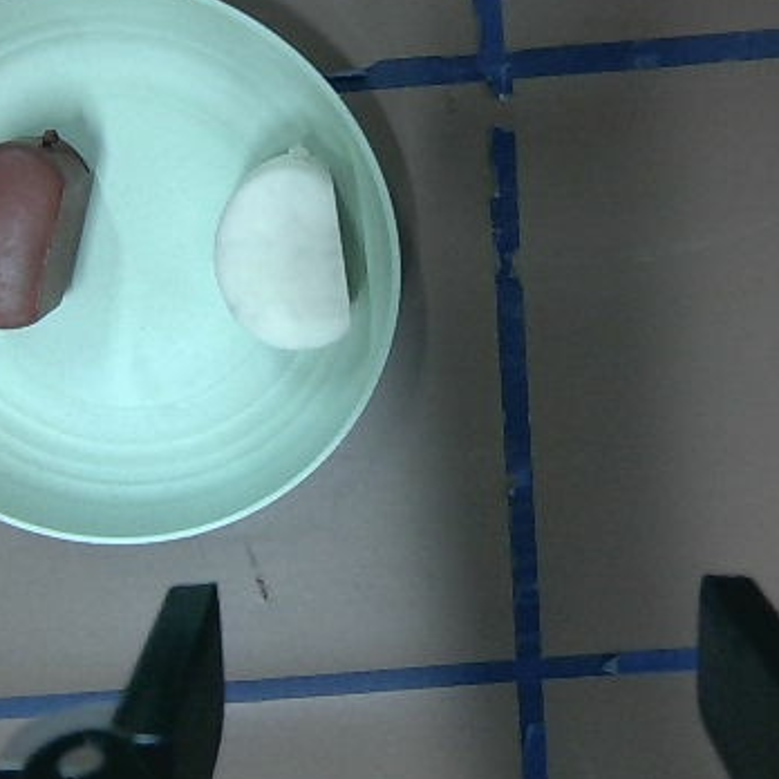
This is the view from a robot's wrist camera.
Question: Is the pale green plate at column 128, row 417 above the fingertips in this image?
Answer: Yes.

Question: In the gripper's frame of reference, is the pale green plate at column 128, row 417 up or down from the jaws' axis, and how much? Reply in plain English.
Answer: Go 0.026 m down.

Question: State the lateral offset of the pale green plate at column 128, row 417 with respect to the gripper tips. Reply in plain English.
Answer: That's 0.106 m to the left.

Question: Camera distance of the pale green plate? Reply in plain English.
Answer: That's 0.385 m.

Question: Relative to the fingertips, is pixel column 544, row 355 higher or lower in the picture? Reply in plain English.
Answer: In the picture, pixel column 544, row 355 appears higher than the fingertips.

